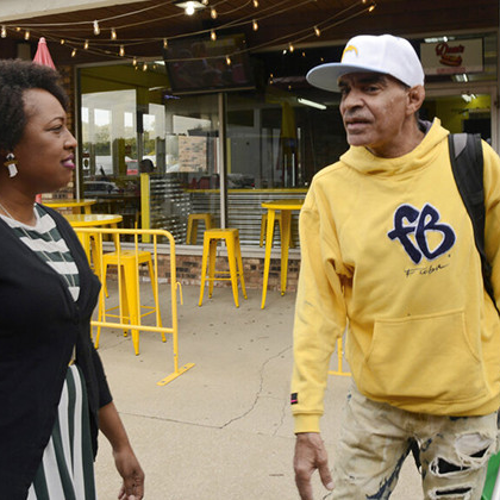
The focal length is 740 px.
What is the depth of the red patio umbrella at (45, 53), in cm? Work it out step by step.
Endpoints: (42, 37), (53, 69)
Actual span ~ 28.7 cm
Span in the image = sqrt((53 - 42)**2 + (69 - 37)**2) = 34 px
Distance = focal length * actual span / span in the image = 740 * 28.7 / 34 = 624.6 cm
